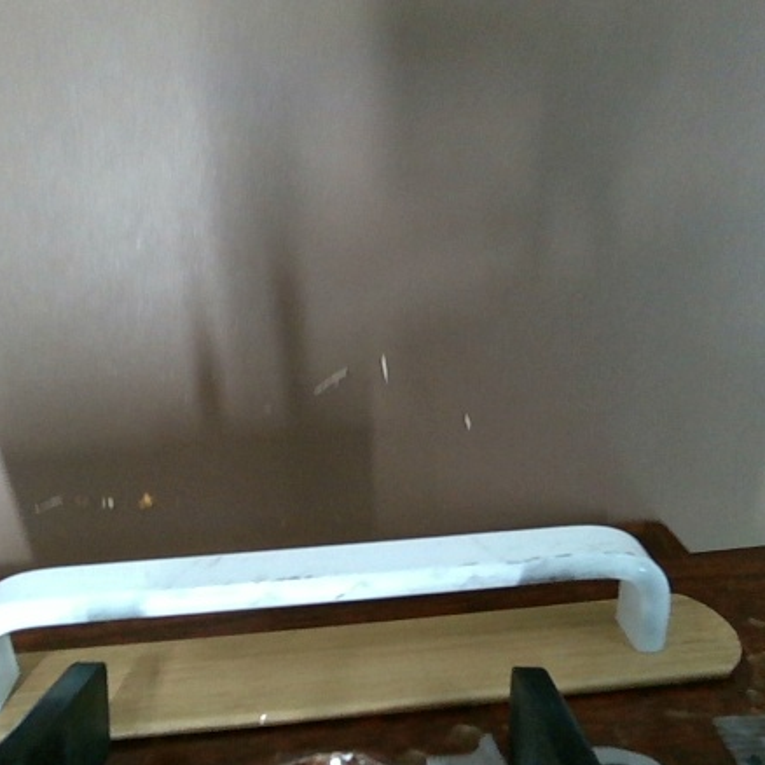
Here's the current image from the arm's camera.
tool tip to the handle at (313, 573) (cm) = 2.6
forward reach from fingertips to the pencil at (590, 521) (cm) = pencil not visible
